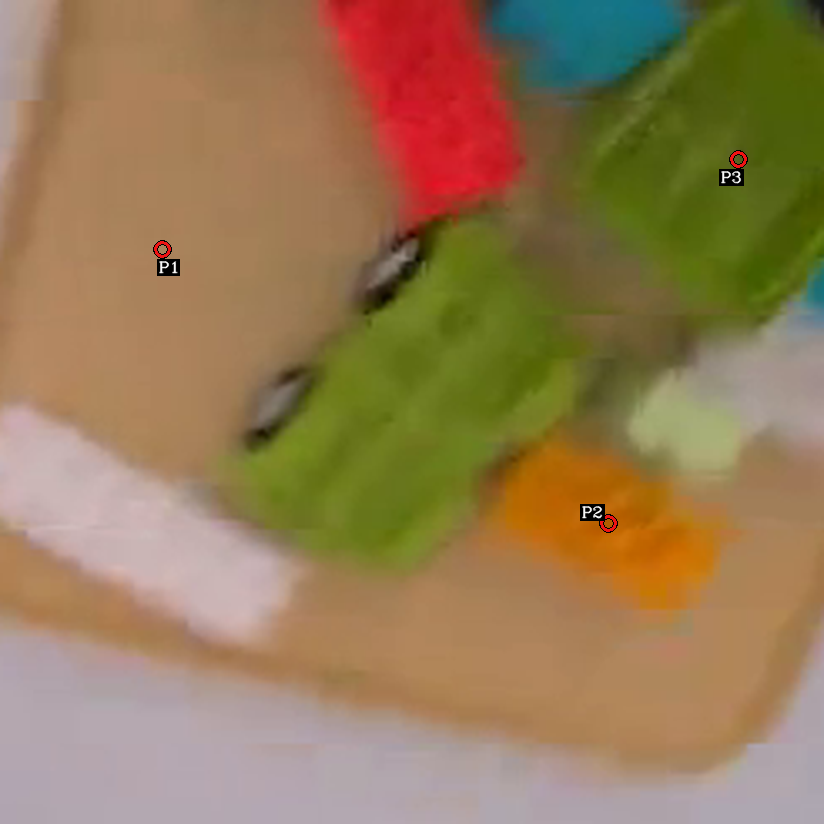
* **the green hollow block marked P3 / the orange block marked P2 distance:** 0.104 meters.
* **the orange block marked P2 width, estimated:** 0.036 meters.
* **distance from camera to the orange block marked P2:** 0.364 meters.
